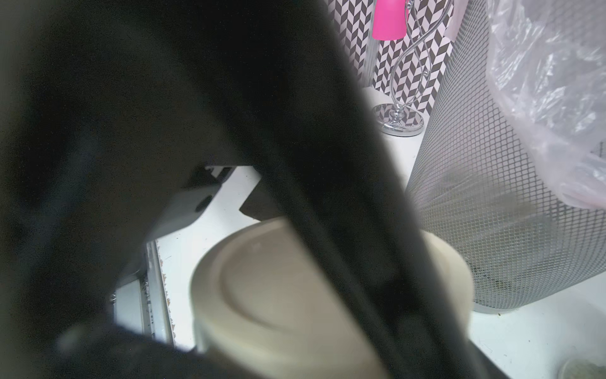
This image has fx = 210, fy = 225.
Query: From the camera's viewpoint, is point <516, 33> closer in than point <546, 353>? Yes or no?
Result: Yes
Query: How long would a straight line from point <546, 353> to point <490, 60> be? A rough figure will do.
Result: ~29 centimetres
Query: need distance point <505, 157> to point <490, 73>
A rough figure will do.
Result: ~5 centimetres
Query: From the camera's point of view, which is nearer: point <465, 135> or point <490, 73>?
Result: Point <490, 73>
